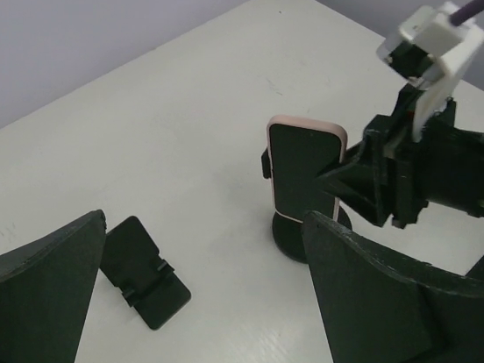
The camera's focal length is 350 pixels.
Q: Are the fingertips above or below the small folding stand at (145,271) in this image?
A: above
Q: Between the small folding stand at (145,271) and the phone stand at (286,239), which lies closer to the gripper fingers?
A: small folding stand
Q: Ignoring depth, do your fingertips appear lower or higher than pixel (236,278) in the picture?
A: higher
